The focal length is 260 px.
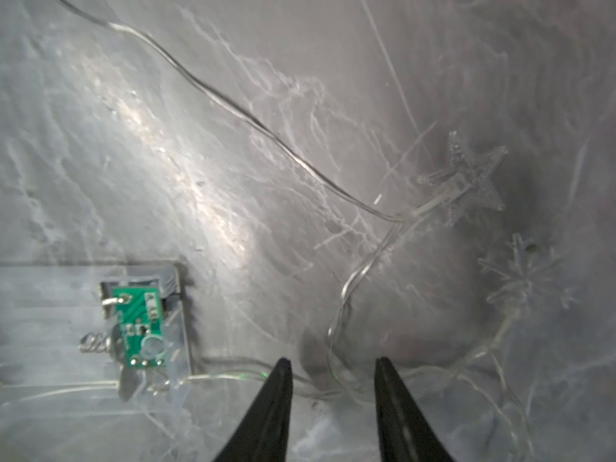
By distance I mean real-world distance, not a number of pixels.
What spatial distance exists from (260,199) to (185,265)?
0.119ft

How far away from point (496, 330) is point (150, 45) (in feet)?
0.52

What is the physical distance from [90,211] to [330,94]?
0.292 feet

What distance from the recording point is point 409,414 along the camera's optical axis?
67 mm

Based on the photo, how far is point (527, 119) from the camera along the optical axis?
84mm

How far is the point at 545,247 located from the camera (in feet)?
0.32

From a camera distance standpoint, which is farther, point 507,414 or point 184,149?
point 507,414

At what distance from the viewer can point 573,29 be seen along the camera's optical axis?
77 millimetres

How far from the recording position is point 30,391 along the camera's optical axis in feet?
0.37

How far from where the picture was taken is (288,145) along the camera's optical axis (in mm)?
87

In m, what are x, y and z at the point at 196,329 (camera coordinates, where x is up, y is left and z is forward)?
(-0.036, 0.043, 0.105)

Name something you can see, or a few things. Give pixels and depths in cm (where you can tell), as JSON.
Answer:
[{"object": "clear star", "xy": [464, 179]}, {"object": "battery box", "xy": [65, 319], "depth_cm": 10.3}, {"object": "snowflake", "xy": [524, 275], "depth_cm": 9.9}]

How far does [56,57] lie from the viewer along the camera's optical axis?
81 millimetres

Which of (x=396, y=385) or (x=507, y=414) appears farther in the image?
(x=507, y=414)

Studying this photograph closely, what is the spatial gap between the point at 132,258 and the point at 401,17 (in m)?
0.12

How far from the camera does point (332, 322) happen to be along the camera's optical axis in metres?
0.10

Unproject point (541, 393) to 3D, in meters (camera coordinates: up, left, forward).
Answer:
(-0.071, -0.109, 0.114)
